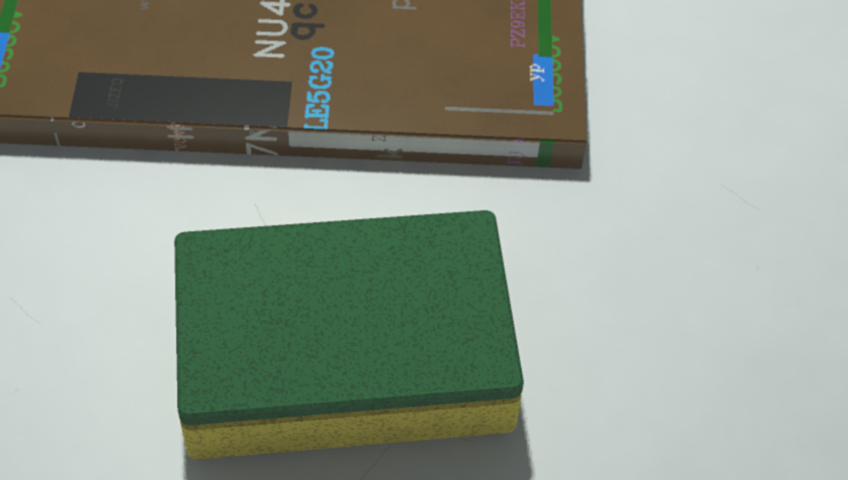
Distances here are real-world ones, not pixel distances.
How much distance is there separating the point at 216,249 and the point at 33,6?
0.129 m

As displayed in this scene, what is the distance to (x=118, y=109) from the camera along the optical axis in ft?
1.553

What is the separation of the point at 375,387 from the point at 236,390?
1.49 inches

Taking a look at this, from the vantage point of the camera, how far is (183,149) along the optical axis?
0.481 metres

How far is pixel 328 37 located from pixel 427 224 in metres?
0.093

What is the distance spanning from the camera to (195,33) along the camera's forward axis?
0.493 meters

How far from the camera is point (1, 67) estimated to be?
48.2 cm

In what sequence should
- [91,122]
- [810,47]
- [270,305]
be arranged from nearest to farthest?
[270,305] → [91,122] → [810,47]

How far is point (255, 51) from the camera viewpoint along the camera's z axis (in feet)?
1.605

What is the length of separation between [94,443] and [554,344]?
5.43 inches

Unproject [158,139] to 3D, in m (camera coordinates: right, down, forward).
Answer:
(-0.086, -0.032, 0.477)

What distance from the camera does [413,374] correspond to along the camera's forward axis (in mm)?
406

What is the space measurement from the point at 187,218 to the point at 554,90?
126mm

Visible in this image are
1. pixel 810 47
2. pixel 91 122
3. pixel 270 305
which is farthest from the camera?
pixel 810 47

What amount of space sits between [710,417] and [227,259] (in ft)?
0.486

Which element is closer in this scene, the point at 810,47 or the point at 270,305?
the point at 270,305

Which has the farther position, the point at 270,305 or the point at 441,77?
the point at 441,77

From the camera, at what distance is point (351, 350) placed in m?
0.409

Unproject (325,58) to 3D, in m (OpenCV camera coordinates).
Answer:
(-0.033, -0.060, 0.488)

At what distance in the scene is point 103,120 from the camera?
18.57 inches

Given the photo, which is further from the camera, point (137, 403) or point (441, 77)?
point (441, 77)

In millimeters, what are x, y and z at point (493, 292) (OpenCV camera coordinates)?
(20, 15, 422)

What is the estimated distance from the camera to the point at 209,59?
0.486 metres
